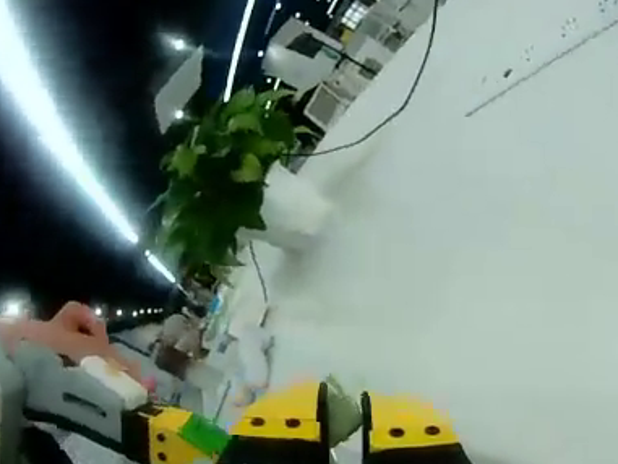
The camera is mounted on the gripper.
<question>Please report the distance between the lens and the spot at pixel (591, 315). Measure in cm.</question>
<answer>9.8 centimetres</answer>
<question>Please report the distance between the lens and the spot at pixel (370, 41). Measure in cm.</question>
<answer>413.0 centimetres</answer>
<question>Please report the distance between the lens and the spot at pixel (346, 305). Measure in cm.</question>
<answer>34.5 centimetres</answer>
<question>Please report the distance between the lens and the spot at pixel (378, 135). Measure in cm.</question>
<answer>58.7 centimetres</answer>
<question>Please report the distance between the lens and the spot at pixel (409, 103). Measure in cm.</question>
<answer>50.5 centimetres</answer>
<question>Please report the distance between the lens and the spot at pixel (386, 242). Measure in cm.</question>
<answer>32.9 centimetres</answer>
